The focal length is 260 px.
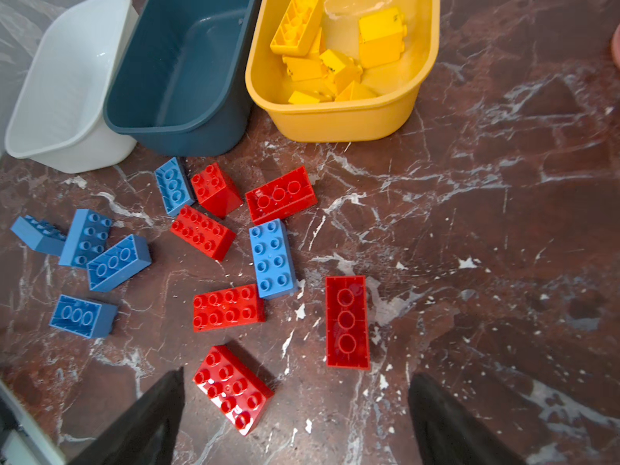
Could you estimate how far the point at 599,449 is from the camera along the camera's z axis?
17.4 centimetres

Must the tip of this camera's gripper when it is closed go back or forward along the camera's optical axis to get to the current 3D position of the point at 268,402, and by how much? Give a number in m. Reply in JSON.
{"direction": "forward", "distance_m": 0.117}

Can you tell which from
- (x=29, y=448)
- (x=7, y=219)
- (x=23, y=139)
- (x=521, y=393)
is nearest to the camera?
(x=521, y=393)

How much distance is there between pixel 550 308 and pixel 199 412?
29.1 cm

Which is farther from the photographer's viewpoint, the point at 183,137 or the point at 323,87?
the point at 323,87

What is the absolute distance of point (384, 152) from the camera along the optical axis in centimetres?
26.4

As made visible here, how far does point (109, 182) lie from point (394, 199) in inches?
14.33

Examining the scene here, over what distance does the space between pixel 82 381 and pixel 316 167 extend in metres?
0.326

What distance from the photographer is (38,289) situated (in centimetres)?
31.1

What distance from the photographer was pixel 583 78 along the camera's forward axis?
244 millimetres

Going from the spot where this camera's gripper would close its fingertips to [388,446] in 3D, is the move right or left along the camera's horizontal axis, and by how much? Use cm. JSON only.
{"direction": "right", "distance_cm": 6.4}

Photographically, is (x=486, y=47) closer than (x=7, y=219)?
Yes

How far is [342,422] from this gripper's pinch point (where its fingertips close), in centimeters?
14.4

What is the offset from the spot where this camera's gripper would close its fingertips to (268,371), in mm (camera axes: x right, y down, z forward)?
(-29, 62, 133)

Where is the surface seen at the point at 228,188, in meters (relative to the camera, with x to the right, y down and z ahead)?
(-0.081, -0.040, 0.251)

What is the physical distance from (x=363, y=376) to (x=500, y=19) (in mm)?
348

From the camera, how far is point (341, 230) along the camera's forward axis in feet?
0.819

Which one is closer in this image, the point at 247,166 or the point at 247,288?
the point at 247,288

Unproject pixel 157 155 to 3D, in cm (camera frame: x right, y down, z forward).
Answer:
(-20.1, -9.4, 33.2)

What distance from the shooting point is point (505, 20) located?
0.277 meters

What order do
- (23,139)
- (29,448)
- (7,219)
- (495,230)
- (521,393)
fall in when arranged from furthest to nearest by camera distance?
(7,219)
(23,139)
(29,448)
(495,230)
(521,393)

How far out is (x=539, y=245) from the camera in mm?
214

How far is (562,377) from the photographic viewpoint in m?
0.188

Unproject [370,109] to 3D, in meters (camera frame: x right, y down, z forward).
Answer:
(0.048, -0.092, 0.216)

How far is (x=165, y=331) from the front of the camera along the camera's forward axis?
0.257 metres

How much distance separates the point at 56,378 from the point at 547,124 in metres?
0.538

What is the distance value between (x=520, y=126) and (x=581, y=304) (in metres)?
0.141
